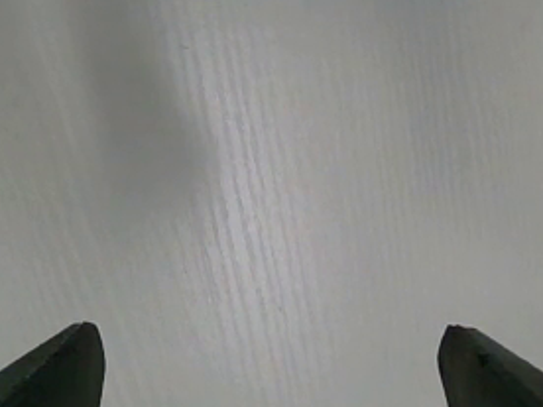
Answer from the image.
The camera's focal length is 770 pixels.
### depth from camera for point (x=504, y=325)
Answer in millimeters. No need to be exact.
I'd say 307 mm.

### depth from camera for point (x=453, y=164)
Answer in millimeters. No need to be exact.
I'd say 286 mm.

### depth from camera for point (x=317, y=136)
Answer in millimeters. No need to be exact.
I'd say 271 mm.

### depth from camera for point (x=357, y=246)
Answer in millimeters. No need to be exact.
I'd say 283 mm.

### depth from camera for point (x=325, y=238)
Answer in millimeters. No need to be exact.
I'd say 280 mm.

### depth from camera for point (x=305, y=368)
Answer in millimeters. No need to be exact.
I'd say 289 mm.

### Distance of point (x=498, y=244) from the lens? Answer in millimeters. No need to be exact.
It's about 299 mm away.

